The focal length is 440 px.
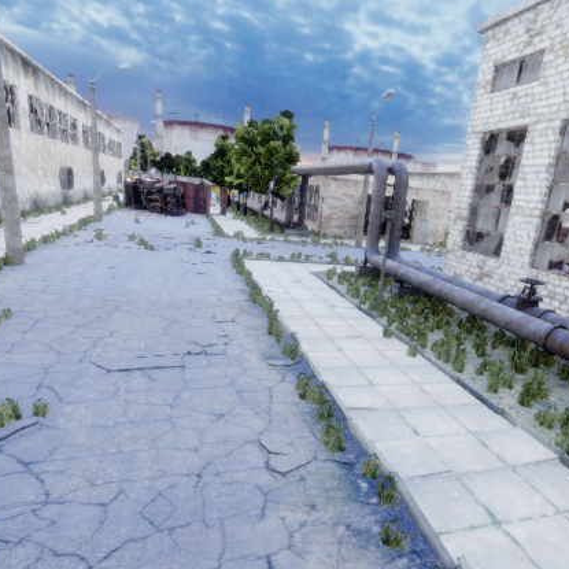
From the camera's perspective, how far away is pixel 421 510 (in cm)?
486

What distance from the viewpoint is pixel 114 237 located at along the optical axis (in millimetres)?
25975

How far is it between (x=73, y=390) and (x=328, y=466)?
465 cm

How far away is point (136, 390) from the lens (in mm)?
7933

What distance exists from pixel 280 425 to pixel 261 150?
32441 mm

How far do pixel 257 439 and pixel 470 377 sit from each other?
18.0ft

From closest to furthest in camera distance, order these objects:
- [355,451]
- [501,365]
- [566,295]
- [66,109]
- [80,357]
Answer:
1. [355,451]
2. [80,357]
3. [501,365]
4. [566,295]
5. [66,109]

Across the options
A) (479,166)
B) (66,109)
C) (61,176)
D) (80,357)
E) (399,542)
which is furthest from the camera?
(66,109)

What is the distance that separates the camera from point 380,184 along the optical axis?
1907 centimetres

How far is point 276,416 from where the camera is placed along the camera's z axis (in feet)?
23.3

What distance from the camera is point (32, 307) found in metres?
12.3

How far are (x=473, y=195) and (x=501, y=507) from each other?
17013 millimetres

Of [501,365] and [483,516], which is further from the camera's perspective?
[501,365]

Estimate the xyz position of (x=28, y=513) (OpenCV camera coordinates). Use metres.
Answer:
(-2.76, 2.51, 4.89)

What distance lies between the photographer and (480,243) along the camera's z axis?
21.2 meters

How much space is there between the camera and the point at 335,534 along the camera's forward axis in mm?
4662

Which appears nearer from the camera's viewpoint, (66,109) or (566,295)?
(566,295)

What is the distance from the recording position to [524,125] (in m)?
16.5

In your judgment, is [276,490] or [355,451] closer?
[276,490]

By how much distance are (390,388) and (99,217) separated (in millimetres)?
29515

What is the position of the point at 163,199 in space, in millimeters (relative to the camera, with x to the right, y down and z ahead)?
(-11132, -7785, 44434)

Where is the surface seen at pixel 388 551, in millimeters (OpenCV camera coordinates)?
(1139, 2924, 4415)

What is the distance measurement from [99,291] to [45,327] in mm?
3658
